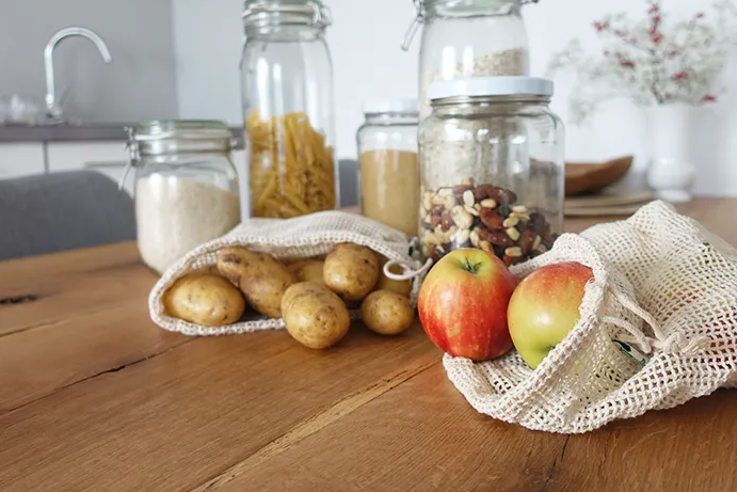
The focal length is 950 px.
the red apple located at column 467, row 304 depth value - 25.8 inches.
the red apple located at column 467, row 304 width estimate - 3.1 inches.
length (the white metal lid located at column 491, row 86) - 3.8 inches.
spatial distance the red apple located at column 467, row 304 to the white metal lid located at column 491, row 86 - 7.3 inches.
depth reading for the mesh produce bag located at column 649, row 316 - 23.0 inches.
